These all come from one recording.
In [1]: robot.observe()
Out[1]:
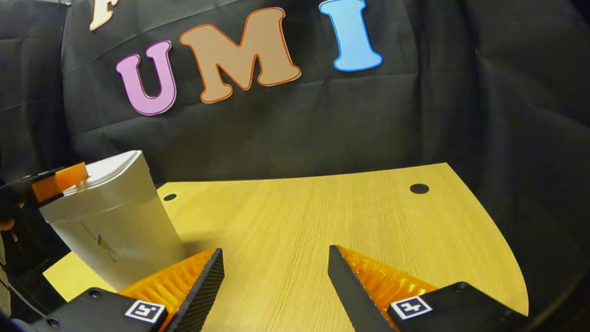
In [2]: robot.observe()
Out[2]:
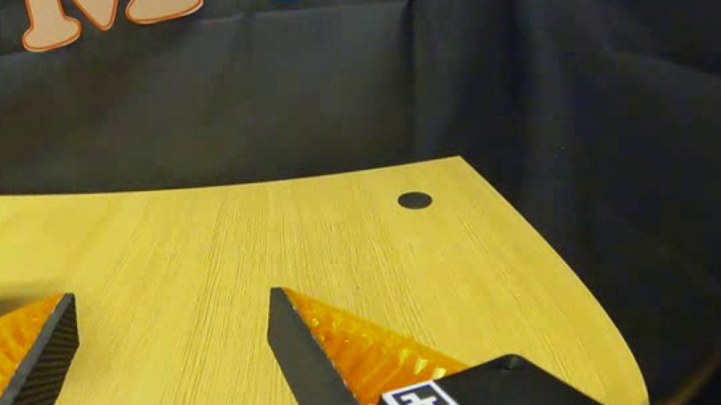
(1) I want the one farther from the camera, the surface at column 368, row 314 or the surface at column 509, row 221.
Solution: The surface at column 509, row 221
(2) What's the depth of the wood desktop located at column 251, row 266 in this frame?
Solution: 20.2 in
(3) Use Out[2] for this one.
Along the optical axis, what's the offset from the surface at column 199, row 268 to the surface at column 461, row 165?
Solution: 11.0 in
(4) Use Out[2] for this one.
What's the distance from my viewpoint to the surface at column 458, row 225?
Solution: 23.5 in
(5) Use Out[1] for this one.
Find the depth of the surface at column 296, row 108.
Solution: 28.7 in
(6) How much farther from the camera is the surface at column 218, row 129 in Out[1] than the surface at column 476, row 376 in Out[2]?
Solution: 27.2 in
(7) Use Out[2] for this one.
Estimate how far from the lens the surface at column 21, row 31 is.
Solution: 21.3 in
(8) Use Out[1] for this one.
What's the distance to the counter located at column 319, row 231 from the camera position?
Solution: 19.3 in
